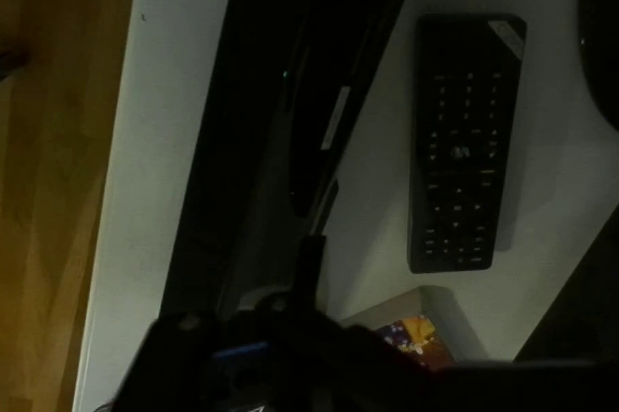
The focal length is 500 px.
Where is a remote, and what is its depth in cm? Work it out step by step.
Pixel: (462, 142)
Endpoints: (412, 141), (510, 145)
Apparent span = √((510 - 412)² + (145 - 141)²) = 98 px
Real span ≈ 5.5 cm
Depth = focal length × real span / apparent span = 500 × 5.5 / 98 = 28.1 cm
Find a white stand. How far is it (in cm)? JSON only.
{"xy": [158, 39], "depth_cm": 25.3}
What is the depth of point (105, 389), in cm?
38.6
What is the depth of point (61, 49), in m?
0.837
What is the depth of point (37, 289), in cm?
108.3
